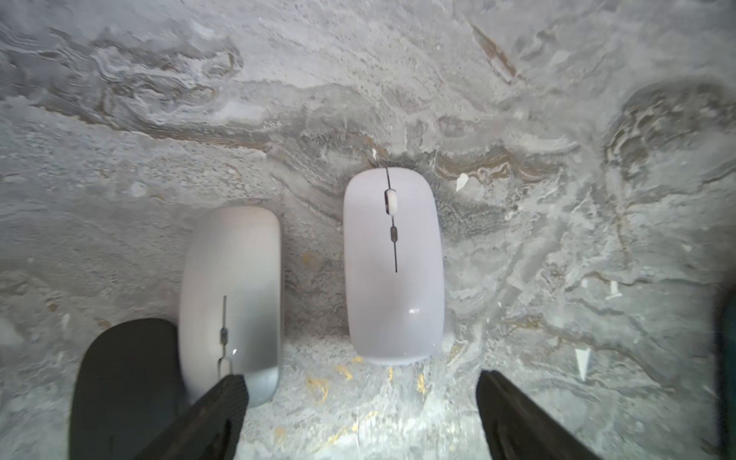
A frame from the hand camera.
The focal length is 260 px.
[request] 0.1 m forward along the gripper axis — would that still leave it short of the mouse at [395, 269]? Answer yes or no.
[reply] No
[request] Determine whether the mouse at [395, 269] is positioned to the right of the gripper in the frame. Answer yes or no.
[reply] Yes
[request] Looking at the wrist camera feed, what's the up/down separation between the mouse at [395, 269] and the gripper's pointing line?
[reply] Up: 0.009 m
